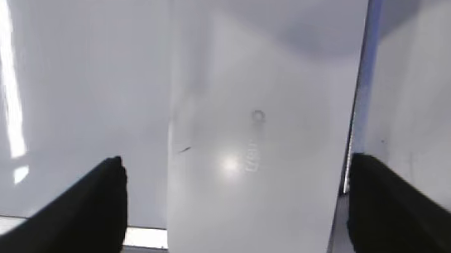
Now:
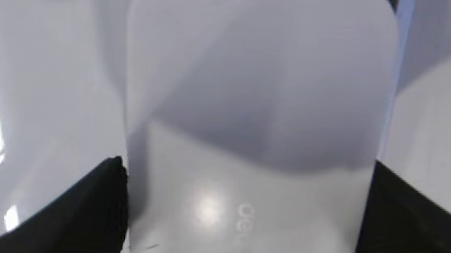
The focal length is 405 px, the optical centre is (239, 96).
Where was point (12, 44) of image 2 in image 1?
[80, 7]
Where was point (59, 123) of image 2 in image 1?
[110, 73]
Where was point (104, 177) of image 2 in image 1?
on the gripper
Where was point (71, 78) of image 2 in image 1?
[123, 35]
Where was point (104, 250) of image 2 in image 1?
on the gripper
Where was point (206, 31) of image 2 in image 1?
out of view
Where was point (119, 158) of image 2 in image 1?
on the gripper
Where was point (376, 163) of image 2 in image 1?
on the gripper
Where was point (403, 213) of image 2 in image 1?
on the gripper
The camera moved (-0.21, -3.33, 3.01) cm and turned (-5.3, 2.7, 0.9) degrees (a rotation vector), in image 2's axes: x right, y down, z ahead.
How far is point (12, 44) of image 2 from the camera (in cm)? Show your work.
In image 1: (80, 7)
Lens distortion: small
Without the rotation = (80, 7) rotated by (5.3, -2.7, -0.9) degrees = (51, -33)
Shift in y = -33 - 44 = -77 px
Pixels from centre = -33 - 96 = -129 px
Depth = (focal length * move down - pixels from centre * move ahead) / shift = (405 * (-3.33) - (-129) * 3.01) / (-77) = (-1348.65 - (-388.29)) / (-77) = -960.36 / (-77) = 12.5 cm
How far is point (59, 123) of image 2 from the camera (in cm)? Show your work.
In image 1: (110, 73)
Lens distortion: small
Without the rotation = (110, 73) rotated by (5.3, -2.7, -0.9) degrees = (87, 37)
Shift in y = 37 - 123 = -86 px
Pixels from centre = 37 - 96 = -59 px
Depth = (focal length * move down - pixels from centre * move ahead) / shift = (405 * (-3.33) - (-59) * 3.01) / (-86) = (-1348.65 - (-177.59)) / (-86) = -1171.06 / (-86) = 13.6 cm
